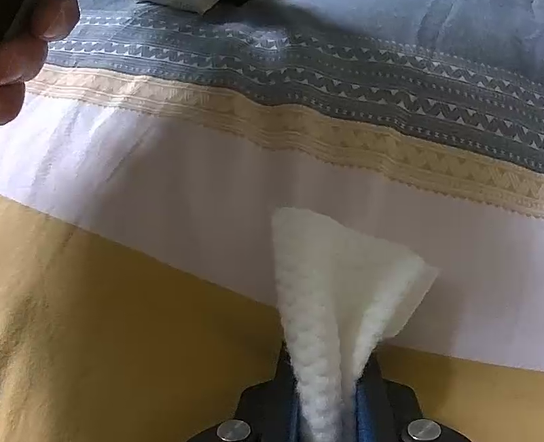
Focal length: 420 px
<question>What's the distance from my viewpoint to the bed at (62, 324)?</question>
<answer>13.4 centimetres.</answer>
<question>How far does the spot at pixel (348, 125) sit from the white cloth at (330, 378)?</question>
<answer>10.4 centimetres.</answer>
<question>What's the 3D distance the bed at (62, 324) to the spot at pixel (37, 5)?</question>
<answer>11.1 centimetres.</answer>
<question>The spot at pixel (195, 100) from the spot at pixel (439, 244), distance?</question>
<answer>11.5 centimetres.</answer>
<question>Depth of the white cloth at (330, 378) from the viewer?</question>
<answer>9.1 centimetres.</answer>
<question>The spot at pixel (467, 360) or the spot at pixel (327, 117), farther from camera?</question>
<answer>The spot at pixel (327, 117).</answer>
